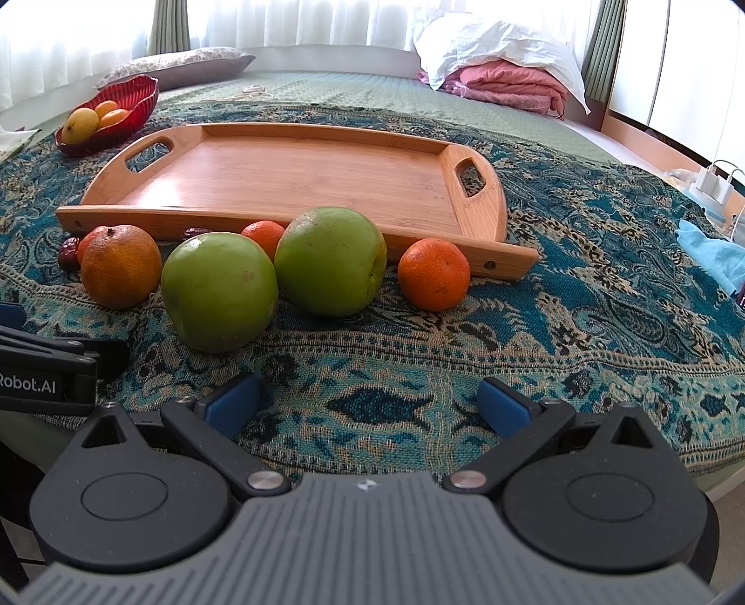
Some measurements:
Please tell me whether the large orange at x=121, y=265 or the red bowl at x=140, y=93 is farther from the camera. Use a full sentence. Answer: Of the large orange at x=121, y=265 and the red bowl at x=140, y=93, the one sitting further away is the red bowl.
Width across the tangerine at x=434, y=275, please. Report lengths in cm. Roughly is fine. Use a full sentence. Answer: A grasp on the tangerine at x=434, y=275 requires a jaw opening of about 4 cm.
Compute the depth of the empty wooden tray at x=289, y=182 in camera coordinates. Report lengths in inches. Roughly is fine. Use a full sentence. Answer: Relative to the camera, the empty wooden tray at x=289, y=182 sits at a depth of 12 in.
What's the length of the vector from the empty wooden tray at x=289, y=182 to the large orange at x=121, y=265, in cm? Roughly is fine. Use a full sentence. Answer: The direct distance between the empty wooden tray at x=289, y=182 and the large orange at x=121, y=265 works out to 18 cm.
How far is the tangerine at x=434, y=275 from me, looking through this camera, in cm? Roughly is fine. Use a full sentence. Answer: The tangerine at x=434, y=275 sits 18 cm from the camera.
